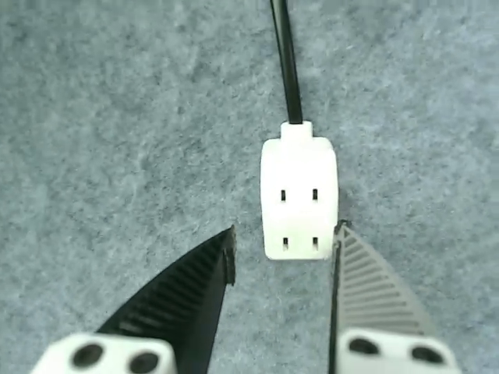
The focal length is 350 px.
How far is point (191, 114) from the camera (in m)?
0.141
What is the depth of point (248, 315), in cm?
18.9
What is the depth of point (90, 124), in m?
0.144
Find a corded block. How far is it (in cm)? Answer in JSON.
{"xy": [299, 177], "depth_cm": 12.8}
